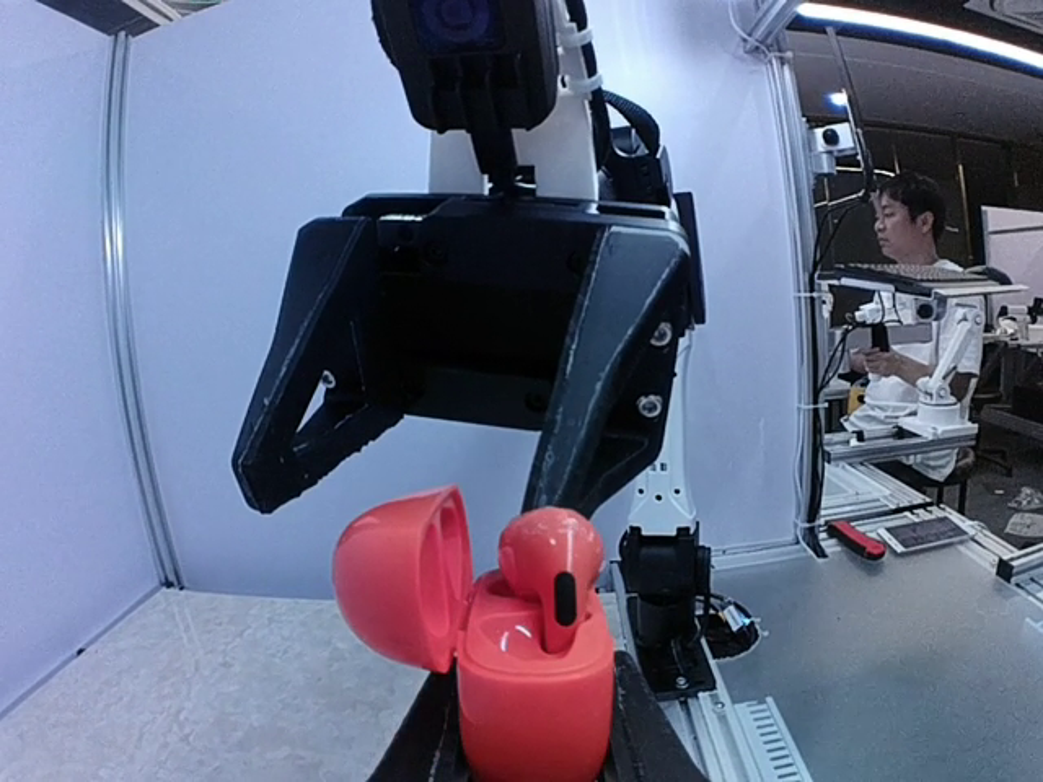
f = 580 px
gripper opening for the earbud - 1.4 centimeters.
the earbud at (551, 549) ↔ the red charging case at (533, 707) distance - 2.2 centimeters.
